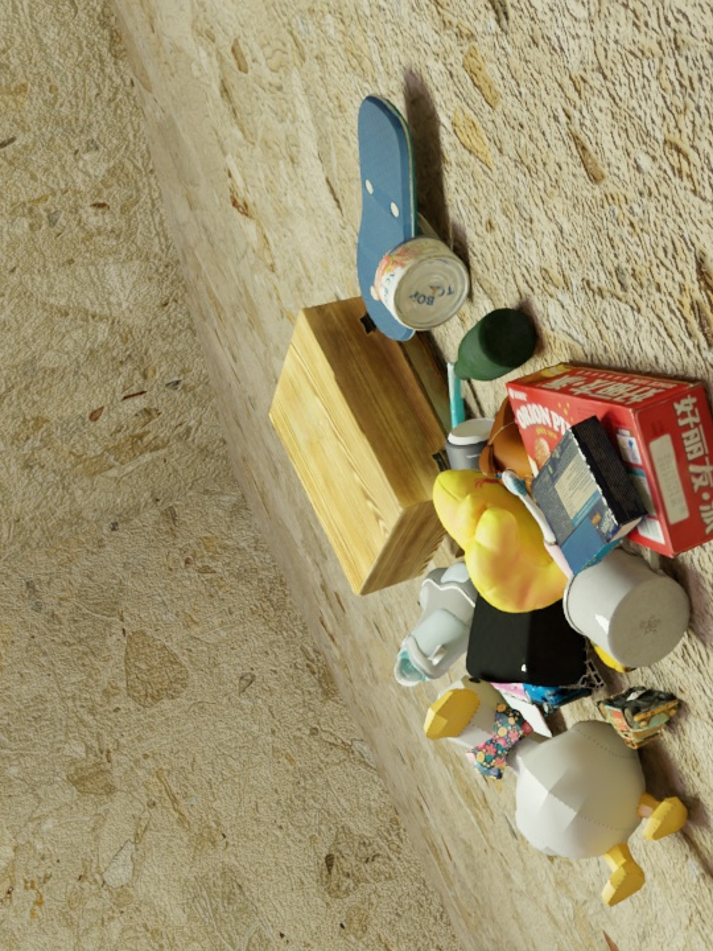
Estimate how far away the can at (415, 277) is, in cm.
118.4
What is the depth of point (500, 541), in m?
1.099
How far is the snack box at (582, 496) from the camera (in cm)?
89.9
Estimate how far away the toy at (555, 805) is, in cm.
120.6
